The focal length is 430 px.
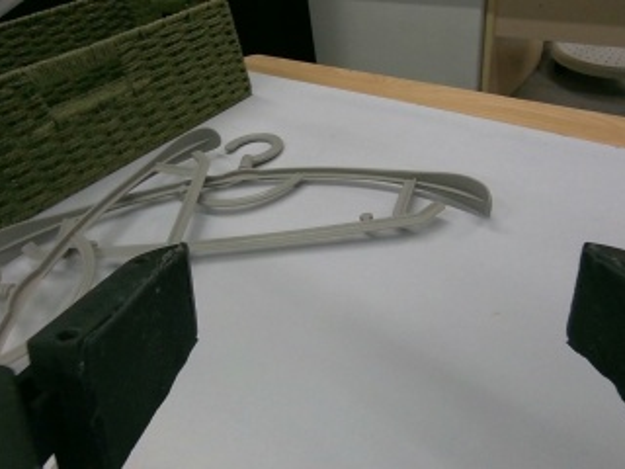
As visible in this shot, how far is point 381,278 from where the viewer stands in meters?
0.291

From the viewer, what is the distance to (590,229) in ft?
0.944

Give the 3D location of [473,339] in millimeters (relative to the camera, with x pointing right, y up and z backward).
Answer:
(95, -61, -243)

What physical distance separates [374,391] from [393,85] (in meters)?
0.441

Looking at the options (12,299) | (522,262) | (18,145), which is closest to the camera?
(522,262)

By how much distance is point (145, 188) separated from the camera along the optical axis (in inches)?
17.19

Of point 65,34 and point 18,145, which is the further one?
point 65,34

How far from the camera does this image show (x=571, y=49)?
1608 millimetres

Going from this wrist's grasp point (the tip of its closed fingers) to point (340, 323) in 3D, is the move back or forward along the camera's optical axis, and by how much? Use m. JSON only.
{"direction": "forward", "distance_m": 0.159}

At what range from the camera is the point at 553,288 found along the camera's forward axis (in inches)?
10.13

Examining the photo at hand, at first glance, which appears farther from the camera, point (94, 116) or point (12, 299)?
point (94, 116)

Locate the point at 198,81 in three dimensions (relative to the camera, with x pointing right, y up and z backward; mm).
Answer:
(-133, 179, -506)

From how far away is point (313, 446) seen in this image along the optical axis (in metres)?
0.216

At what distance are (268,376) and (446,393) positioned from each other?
0.102 metres

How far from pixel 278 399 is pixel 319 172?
21.4 cm

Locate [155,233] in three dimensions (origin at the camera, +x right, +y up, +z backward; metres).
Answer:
(-0.135, 0.001, -0.378)

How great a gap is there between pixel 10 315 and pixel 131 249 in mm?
89

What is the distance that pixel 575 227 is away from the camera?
29.2 centimetres

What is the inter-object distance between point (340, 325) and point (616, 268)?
19.9 centimetres

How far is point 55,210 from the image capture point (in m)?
0.437

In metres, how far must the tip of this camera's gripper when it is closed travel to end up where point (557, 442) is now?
0.158

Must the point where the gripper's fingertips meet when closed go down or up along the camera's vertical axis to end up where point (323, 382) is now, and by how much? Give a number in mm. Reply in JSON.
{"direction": "down", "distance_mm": 78}

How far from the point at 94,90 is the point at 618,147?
0.493 m

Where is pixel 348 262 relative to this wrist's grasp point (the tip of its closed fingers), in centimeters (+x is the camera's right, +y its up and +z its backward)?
(1.0, -1.4, -19.7)

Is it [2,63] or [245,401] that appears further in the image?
[2,63]

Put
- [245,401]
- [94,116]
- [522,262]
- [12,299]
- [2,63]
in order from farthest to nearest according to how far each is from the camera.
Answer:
[2,63]
[94,116]
[12,299]
[522,262]
[245,401]

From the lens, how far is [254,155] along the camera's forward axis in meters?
0.450
